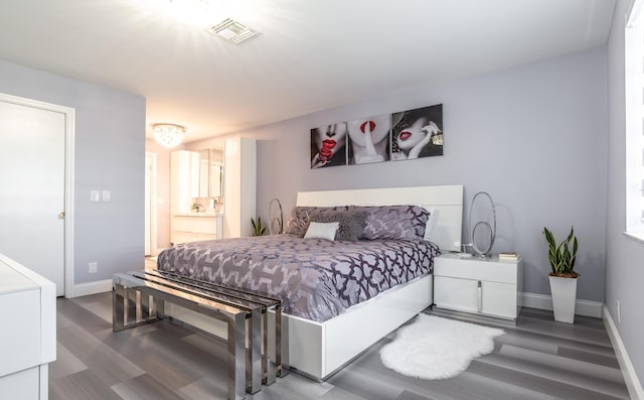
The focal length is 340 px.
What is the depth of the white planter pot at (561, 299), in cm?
287.3
